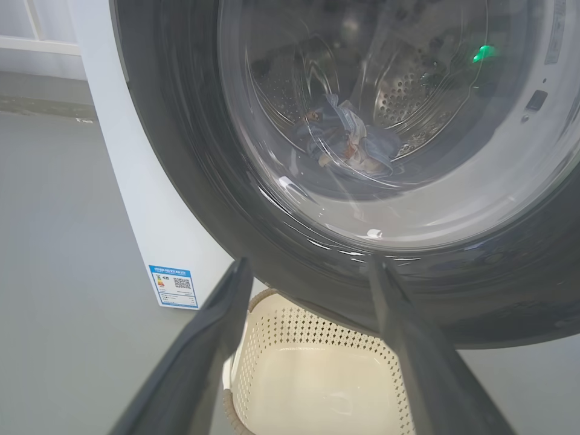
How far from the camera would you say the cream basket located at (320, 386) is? About 465 mm
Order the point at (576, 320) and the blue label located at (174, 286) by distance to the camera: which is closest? The point at (576, 320)
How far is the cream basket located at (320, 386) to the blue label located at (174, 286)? About 286 mm
